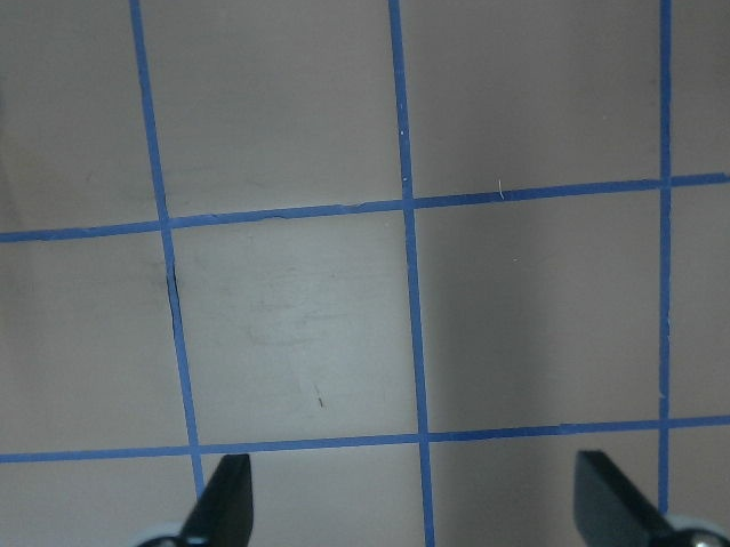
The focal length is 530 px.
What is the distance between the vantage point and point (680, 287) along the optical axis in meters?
0.504

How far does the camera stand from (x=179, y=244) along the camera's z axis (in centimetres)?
52.6

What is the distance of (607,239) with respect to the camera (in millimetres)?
502

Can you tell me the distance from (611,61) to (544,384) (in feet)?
1.023

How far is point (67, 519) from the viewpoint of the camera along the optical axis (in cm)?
57.8

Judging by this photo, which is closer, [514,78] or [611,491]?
[611,491]

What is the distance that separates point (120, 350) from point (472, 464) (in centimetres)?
38.0

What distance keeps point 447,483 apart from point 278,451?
0.179 meters

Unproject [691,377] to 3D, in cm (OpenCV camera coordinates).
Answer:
(32.2, 10.3, 51.7)

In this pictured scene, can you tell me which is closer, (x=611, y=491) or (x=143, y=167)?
(x=611, y=491)

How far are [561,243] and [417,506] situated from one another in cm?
30.7

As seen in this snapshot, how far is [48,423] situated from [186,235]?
0.256m

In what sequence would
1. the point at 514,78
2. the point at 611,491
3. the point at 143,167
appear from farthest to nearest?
the point at 143,167
the point at 514,78
the point at 611,491

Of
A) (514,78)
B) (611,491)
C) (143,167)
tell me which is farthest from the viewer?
(143,167)

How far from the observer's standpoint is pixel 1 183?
1.727 feet

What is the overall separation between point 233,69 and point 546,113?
0.295 metres

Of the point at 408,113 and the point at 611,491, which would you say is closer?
the point at 611,491

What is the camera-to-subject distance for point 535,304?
51.5 cm

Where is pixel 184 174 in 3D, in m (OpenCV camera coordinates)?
(-0.175, -0.097, 0.515)

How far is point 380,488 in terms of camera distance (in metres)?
0.552

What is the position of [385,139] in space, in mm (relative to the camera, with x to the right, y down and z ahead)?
(19, -127, 500)

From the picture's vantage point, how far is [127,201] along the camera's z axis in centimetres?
52.2

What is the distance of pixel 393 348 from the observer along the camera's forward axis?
20.83 inches
